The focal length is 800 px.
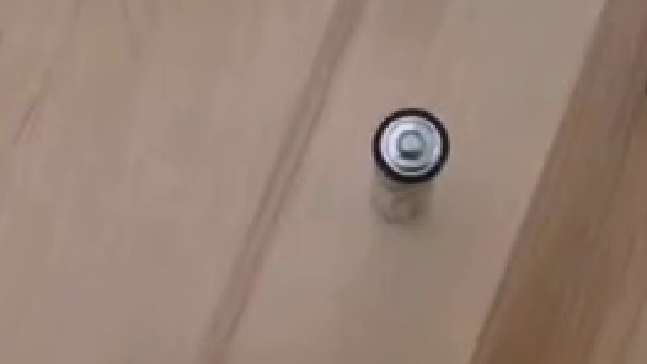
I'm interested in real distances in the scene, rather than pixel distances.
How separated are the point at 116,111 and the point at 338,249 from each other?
4.9 cm

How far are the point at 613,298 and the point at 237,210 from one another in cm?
7.1

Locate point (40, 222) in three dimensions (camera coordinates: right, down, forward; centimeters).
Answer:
(-5.3, 0.8, 15.1)

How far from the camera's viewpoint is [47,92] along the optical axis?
15.4 centimetres

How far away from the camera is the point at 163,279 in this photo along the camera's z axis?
0.148 metres

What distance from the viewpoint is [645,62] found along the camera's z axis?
0.149 m

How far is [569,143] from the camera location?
5.79 inches

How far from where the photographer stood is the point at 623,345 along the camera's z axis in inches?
5.55

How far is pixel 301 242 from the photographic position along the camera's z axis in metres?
0.147

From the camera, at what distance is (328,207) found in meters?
0.148

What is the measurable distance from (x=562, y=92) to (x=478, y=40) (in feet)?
0.059

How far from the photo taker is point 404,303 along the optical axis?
144 millimetres

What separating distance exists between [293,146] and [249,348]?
38 mm

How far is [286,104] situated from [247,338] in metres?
0.044

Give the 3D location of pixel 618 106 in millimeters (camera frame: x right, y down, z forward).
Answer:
(54, -13, 148)

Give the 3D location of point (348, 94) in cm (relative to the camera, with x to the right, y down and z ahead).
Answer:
(0.5, -1.6, 15.1)

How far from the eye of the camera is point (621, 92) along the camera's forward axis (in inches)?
5.83

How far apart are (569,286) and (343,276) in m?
0.041
